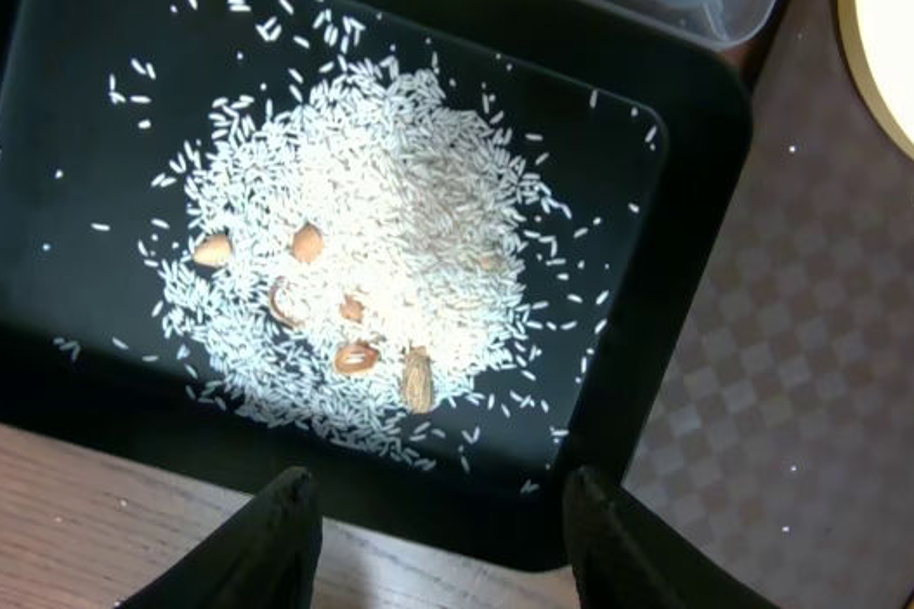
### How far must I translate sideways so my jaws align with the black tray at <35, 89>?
Left: 15.0 centimeters.

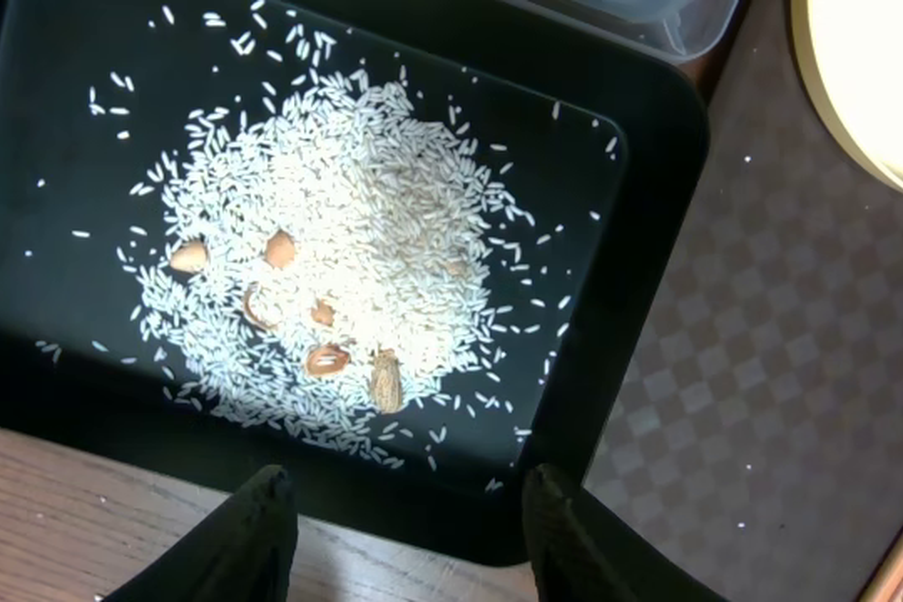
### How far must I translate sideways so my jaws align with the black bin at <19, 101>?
Left: 14.9 centimeters.

